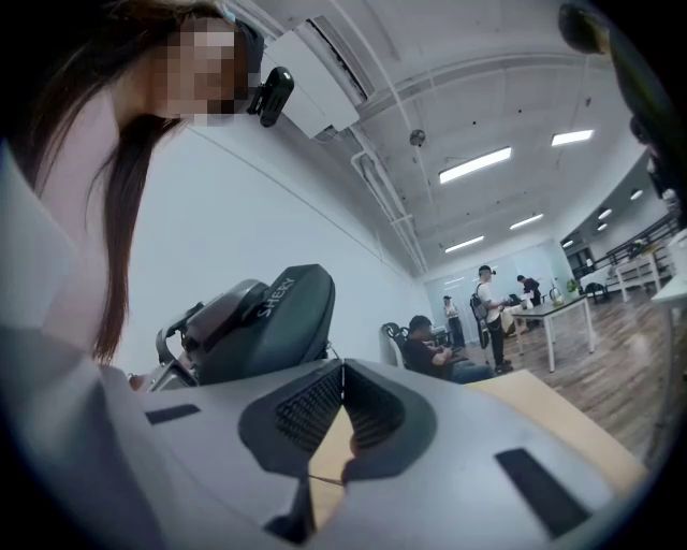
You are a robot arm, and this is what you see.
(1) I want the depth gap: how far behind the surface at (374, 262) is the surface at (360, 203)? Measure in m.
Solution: About 0.39 m
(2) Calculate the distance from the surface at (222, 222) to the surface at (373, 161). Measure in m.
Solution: About 1.71 m
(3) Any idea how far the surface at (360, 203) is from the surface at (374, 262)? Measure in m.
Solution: About 1.13 m
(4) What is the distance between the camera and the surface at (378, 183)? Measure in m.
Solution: About 1.92 m
